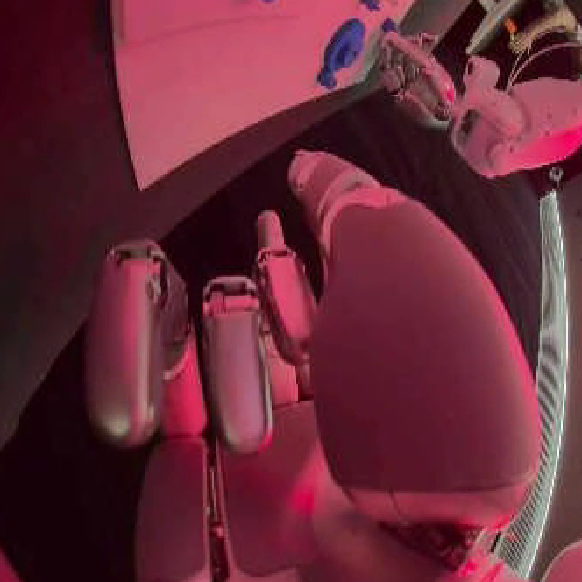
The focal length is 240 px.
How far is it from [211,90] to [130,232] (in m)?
0.143

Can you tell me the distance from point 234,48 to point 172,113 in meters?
0.059

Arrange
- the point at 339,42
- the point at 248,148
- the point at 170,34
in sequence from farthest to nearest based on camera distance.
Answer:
the point at 248,148, the point at 339,42, the point at 170,34

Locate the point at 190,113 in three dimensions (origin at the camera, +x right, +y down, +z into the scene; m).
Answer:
(-0.085, -0.110, 0.161)

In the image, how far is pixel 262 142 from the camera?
1.020ft

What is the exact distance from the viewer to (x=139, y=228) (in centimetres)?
22.9

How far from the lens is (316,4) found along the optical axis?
14.3 cm

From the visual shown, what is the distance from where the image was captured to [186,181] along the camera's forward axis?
0.244 m

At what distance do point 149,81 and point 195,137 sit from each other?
0.077 meters

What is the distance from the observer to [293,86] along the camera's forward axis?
234mm

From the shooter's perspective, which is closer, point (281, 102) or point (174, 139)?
point (174, 139)

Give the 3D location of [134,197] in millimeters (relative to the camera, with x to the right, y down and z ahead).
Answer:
(-148, -64, 190)

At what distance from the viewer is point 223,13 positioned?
10.5cm

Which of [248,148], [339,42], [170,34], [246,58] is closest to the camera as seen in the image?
[170,34]

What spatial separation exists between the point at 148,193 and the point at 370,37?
1.074ft

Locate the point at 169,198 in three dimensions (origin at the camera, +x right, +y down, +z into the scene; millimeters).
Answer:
(-138, -77, 240)

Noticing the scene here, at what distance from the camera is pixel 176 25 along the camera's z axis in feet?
0.303

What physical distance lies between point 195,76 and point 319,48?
0.493 ft

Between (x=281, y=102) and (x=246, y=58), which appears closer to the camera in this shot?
(x=246, y=58)

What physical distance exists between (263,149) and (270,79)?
0.438 feet

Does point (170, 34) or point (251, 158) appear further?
point (251, 158)

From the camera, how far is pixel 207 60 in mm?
131

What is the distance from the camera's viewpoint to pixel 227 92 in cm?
17.1
